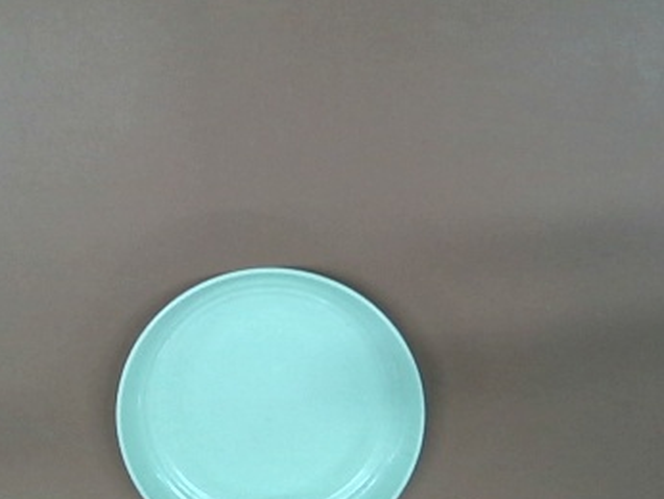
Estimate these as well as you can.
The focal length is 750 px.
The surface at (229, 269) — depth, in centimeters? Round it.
48 centimeters
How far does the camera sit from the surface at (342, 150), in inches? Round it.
19 inches
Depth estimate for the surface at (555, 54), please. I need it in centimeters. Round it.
48 centimeters
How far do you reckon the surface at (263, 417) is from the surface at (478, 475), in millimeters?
153 millimeters
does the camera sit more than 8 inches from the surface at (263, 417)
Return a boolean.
True
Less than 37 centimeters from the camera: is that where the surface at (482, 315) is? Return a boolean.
False
